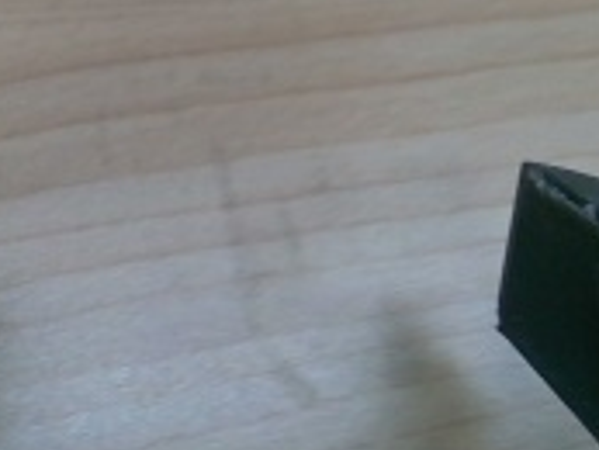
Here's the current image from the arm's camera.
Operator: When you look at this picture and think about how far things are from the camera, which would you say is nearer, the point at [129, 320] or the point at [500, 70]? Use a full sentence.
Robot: Between the point at [129, 320] and the point at [500, 70], the one more in the foreground is the point at [129, 320].
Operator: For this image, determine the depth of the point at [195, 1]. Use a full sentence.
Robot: In this image, the depth of the point at [195, 1] is roughly 14.0 cm.
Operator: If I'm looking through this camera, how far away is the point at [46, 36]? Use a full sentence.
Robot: As far as I can tell, the point at [46, 36] is 13.0 cm from the camera.
